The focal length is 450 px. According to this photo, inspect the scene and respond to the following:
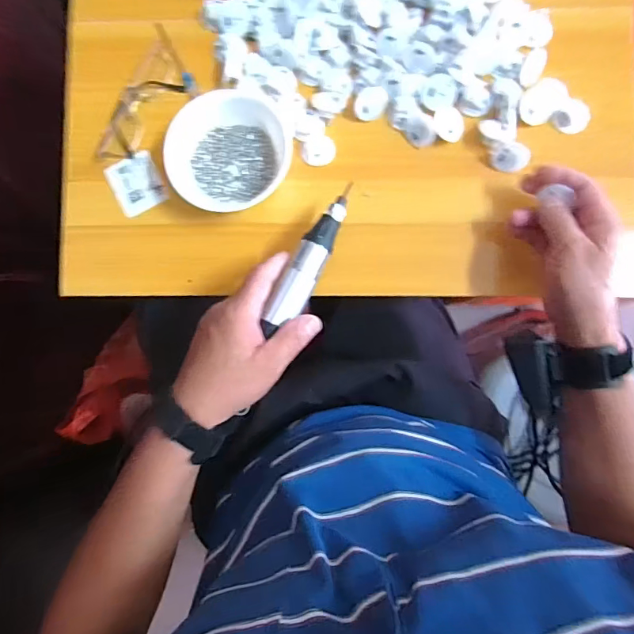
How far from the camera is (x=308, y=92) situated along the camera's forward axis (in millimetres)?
465

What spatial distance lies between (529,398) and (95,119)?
20.76 inches

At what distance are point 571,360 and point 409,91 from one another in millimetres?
303

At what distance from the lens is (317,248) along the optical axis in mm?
401

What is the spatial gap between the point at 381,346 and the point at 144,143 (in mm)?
348

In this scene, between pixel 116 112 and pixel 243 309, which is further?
pixel 116 112

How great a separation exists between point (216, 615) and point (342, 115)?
43.6 centimetres

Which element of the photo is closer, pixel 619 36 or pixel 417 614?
pixel 417 614

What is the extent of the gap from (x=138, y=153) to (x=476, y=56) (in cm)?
36.4

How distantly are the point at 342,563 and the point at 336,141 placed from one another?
0.38 meters

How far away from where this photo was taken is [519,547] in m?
0.27

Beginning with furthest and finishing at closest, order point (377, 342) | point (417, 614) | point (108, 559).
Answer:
point (377, 342)
point (108, 559)
point (417, 614)

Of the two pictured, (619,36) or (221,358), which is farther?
(619,36)

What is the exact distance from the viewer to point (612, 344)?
1.223 ft

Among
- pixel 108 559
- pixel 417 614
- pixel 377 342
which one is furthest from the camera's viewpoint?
pixel 377 342

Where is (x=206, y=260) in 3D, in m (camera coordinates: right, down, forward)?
(-0.115, -0.059, 0.466)

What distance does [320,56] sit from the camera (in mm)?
458

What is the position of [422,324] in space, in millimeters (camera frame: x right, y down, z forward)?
(120, 8, 511)

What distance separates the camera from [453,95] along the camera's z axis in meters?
0.45

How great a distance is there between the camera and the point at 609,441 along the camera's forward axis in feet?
1.25

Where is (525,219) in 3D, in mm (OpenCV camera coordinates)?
(194, -91, 416)

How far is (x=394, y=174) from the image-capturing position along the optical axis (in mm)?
461

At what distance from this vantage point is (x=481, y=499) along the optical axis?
13.47 inches
